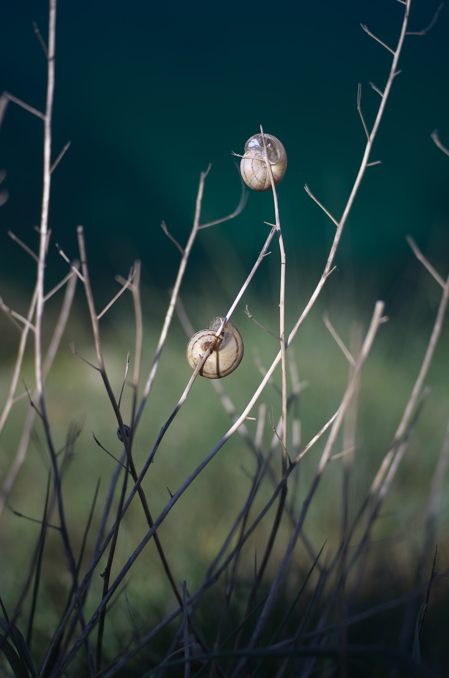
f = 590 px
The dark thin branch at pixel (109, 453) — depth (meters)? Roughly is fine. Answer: about 0.13 m
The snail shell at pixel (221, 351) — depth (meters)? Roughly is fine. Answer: about 0.15 m
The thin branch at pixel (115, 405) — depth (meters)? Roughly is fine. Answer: about 0.14 m
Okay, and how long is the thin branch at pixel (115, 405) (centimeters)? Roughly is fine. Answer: about 9 cm
